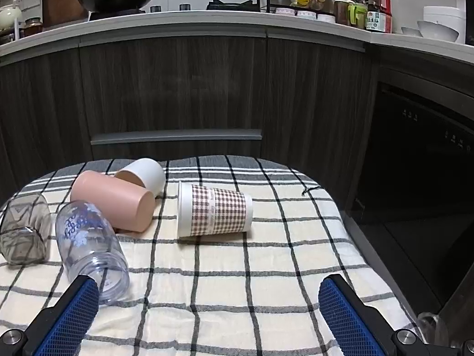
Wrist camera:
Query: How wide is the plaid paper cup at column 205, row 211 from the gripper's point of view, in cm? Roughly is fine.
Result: 6 cm
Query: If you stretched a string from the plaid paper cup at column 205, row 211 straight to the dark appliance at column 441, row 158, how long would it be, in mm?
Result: 626 mm
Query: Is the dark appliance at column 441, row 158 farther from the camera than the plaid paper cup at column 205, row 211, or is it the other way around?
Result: the dark appliance
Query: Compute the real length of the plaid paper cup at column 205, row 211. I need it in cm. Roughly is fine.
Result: 9 cm
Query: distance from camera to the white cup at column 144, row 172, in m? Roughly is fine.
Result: 0.40 m
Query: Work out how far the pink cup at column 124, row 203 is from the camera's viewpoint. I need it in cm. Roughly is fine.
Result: 34 cm
